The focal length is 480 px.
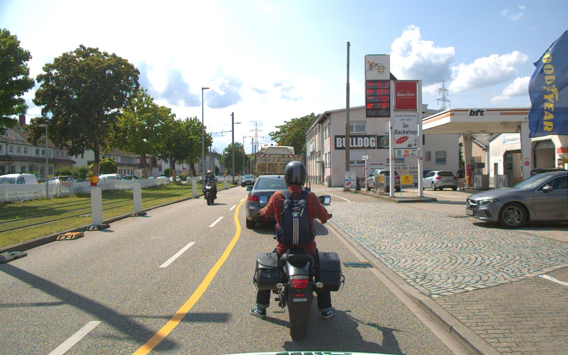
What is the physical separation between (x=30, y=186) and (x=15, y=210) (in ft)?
23.4

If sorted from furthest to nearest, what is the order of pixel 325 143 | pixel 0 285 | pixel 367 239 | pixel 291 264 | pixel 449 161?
pixel 449 161 > pixel 325 143 > pixel 367 239 > pixel 0 285 > pixel 291 264

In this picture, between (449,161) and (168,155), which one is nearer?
(449,161)

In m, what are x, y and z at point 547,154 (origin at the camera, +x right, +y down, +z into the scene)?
(23.21, -1.74, 42.78)

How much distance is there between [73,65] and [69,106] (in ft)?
10.6

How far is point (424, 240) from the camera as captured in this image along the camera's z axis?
10474 millimetres

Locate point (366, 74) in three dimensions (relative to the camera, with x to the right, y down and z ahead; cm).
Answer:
(418, -506, 2544)

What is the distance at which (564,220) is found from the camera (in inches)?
480

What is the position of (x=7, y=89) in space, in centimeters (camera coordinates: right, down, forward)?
(-1449, -420, 2464)

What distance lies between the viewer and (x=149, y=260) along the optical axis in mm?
8630

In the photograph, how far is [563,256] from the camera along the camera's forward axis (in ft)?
26.7

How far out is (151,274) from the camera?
730 cm

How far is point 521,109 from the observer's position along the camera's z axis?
28.7 meters

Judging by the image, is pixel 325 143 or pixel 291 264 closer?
pixel 291 264

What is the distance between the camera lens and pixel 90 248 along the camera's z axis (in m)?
10.5

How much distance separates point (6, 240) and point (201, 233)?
4.48m

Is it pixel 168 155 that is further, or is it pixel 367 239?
pixel 168 155

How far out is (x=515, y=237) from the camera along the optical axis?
10449 mm

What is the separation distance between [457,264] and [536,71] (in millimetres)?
12099

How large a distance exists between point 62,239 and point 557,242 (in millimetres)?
11320

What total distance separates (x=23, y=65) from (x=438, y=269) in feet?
81.5

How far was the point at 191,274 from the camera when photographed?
737 cm

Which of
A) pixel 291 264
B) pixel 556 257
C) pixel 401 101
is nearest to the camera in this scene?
pixel 291 264
